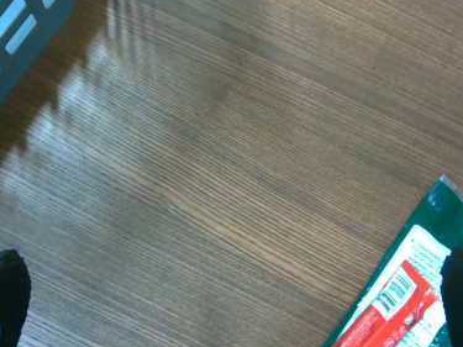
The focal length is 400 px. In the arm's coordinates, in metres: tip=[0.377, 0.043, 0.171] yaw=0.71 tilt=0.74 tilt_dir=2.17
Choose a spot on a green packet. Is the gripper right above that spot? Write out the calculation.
Green packet: at (450, 224)
Where the gripper would land: (206, 255)
Gap right in the image ≈ 0.176 m
Gap up in the image ≈ 0.023 m
Image right, in the arm's axes = (cos(yaw), sin(yaw)) = (cos(0.71), sin(0.71)) = (0.758, 0.652)
Image up, in the arm's axes = (-sin(yaw), cos(yaw)) = (-0.652, 0.758)
Move = gap right · image right + gap up · image up = 0.176 · (0.758, 0.652) + 0.023 · (-0.652, 0.758) = (0.118, 0.132) m
Goal = tip + move = (0.377, 0.043) + (0.118, 0.132) = (0.495, 0.175) m
Distance to move = √(0.118² + 0.132²) = 0.177 m
Lined up (within 0.02 m)? 0.177 ≥ 0.02, so no
